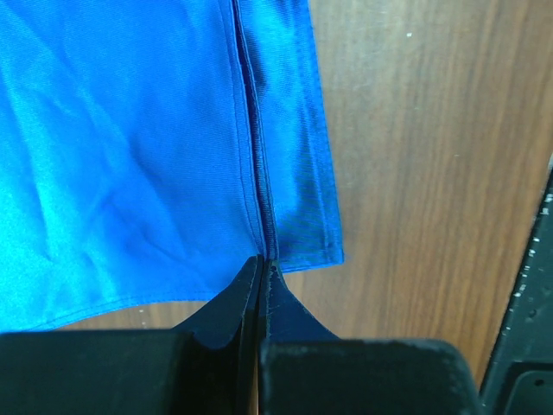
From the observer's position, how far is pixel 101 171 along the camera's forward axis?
0.160 metres

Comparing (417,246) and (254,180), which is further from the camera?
(417,246)

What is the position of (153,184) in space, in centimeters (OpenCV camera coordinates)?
(-6.1, -1.2, 16.0)

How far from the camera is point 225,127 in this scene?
0.486ft

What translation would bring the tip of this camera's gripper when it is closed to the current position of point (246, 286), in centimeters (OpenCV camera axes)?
(-0.3, 0.0, -4.1)

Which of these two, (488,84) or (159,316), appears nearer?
(488,84)

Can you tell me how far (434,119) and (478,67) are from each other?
3.2 cm

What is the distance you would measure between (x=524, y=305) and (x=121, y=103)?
0.259 m

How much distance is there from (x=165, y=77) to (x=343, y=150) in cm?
9.5

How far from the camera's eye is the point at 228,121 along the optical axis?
147 mm

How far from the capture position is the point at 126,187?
0.162m

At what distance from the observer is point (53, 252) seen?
0.587ft

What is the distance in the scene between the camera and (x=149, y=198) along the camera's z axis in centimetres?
16.3

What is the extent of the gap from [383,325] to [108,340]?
217mm

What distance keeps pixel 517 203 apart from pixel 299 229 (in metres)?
0.127

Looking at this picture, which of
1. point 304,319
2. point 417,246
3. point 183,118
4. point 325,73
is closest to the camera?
point 304,319

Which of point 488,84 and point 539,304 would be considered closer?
point 488,84

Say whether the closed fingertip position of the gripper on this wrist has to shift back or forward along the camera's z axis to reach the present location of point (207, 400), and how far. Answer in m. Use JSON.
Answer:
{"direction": "back", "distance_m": 0.098}

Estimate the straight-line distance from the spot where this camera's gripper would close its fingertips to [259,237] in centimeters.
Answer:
2.0

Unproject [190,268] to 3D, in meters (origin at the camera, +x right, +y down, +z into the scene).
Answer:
(-0.048, 0.030, 0.176)

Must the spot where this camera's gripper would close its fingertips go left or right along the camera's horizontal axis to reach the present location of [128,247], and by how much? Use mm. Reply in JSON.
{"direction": "left", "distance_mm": 72}

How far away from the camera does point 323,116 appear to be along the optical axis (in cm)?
17.1

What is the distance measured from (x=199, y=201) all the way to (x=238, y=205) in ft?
0.063

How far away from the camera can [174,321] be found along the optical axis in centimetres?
21.6

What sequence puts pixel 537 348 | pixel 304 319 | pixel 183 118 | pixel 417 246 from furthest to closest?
pixel 537 348
pixel 417 246
pixel 183 118
pixel 304 319

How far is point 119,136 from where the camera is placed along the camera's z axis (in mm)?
151

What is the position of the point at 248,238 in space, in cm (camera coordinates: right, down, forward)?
(-1.7, 1.4, 16.5)
